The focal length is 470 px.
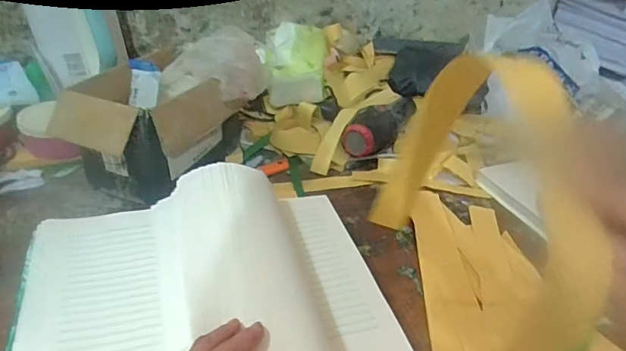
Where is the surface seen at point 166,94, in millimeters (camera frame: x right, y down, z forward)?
(-240, -133, 763)

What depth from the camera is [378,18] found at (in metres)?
1.149

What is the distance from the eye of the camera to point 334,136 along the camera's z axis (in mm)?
836

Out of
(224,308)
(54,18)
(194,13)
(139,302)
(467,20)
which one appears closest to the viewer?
(224,308)

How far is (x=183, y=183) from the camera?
0.598 m

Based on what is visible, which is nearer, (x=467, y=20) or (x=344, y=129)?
(x=344, y=129)

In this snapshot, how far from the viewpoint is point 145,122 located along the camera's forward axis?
2.004 feet

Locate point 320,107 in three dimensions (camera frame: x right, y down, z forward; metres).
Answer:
(0.014, -0.134, 0.911)

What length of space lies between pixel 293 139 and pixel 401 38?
520 mm

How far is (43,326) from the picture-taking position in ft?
1.408

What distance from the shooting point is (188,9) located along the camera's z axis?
100.9 cm

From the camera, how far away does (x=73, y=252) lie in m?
0.509

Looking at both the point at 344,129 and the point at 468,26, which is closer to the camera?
the point at 344,129

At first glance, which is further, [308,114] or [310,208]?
[308,114]

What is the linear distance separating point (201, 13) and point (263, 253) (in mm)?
706

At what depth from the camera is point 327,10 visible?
3.559 feet

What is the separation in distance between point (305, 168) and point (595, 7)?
93.9cm

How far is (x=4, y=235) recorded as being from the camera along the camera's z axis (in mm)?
631

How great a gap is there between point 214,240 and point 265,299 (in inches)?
3.79

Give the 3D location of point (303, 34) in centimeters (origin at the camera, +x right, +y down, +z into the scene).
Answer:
(-1.9, -28.5, 94.2)

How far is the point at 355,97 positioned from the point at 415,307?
50.9 centimetres

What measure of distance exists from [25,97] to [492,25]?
36.77 inches

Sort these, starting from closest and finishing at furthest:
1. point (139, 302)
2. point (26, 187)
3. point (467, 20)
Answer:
1. point (139, 302)
2. point (26, 187)
3. point (467, 20)
